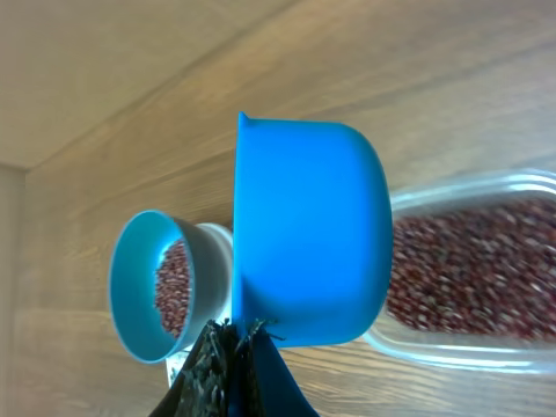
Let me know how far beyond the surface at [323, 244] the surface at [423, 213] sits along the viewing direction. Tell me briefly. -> Looks like 191 mm.
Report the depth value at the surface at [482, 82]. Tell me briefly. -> 324 mm, roughly.
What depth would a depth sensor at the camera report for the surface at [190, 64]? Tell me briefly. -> Maybe 573 mm.
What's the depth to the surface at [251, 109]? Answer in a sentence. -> That's 484 mm.
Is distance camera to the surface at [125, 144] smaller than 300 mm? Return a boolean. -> false
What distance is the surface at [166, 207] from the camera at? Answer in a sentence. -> I'd estimate 574 mm.
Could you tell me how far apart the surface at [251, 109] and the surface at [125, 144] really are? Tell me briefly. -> Roughly 314 mm in a straight line.
